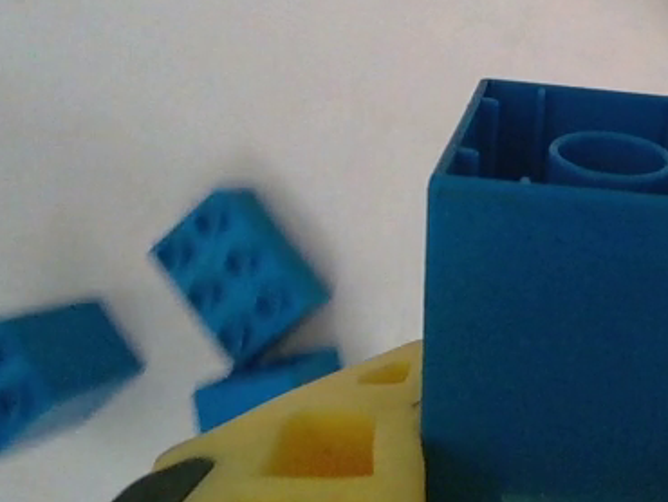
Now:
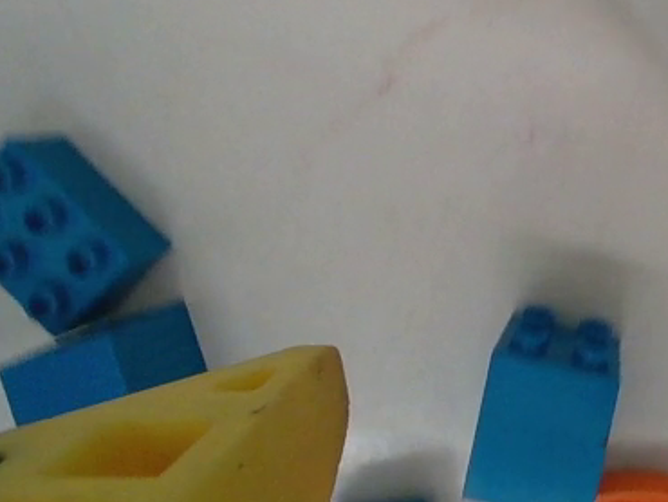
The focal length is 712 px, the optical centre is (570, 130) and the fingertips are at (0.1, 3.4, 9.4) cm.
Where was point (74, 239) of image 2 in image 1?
[262, 284]
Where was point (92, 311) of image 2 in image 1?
[268, 345]
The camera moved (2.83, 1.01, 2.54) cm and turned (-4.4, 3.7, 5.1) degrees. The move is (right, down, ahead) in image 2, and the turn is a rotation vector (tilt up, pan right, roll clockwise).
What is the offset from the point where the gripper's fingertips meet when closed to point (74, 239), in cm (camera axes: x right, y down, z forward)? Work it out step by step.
Same point in image 1: (262, 284)
Lens distortion: small
Without the rotation = (262, 284) rotated by (4.4, -3.7, -5.1) degrees = (224, 260)
Shift in x = 224 - 74 = 150 px
Pixels from centre = 224 - 570 = -346 px
Depth = (focal length * move right - pixels from centre * move ahead) / shift = (712 * 2.83 - (-346) * 2.54) / 150 = (2014.96 - (-878.84)) / 150 = 2893.8 / 150 = 19.3 cm
Right of the camera: about -13.6 cm
Down from the camera: about 3.0 cm
Offset = (right, down, depth) - fingertips = (-13.6, 3.0, 19.3) - (0.1, 3.4, 9.4) = (-13.7, -0.4, 9.9) cm
Between the fingers? no
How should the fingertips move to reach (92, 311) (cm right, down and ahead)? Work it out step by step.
Same point in image 1: (268, 345)
Lens distortion: small
Without the rotation = (268, 345) rotated by (4.4, -3.7, -5.1) degrees = (238, 320)
Shift in x = 238 - 92 = 146 px
Pixels from centre = 238 - 570 = -332 px
Depth = (focal length * move right - pixels from centre * move ahead) / shift = (712 * 2.83 - (-332) * 2.54) / 146 = (2014.96 - (-843.28)) / 146 = 2858.24 / 146 = 19.6 cm
Right of the camera: about -13.4 cm
Down from the camera: about 5.0 cm
Offset = (right, down, depth) - fingertips = (-13.4, 5.0, 19.6) - (0.1, 3.4, 9.4) = (-13.5, 1.6, 10.2) cm
Between the fingers? no
